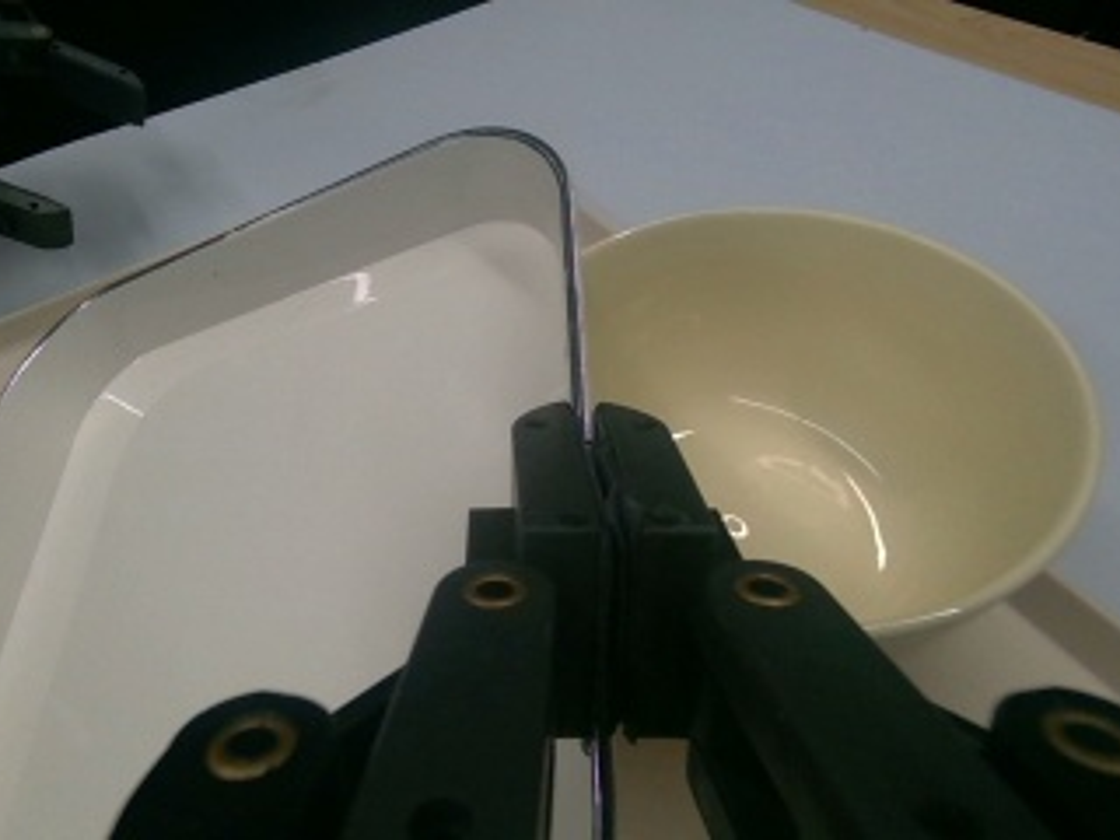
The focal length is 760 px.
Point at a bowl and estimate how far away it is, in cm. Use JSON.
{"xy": [859, 379], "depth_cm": 21.1}
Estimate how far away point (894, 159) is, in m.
0.32
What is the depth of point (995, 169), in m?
0.31
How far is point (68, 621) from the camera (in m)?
0.20
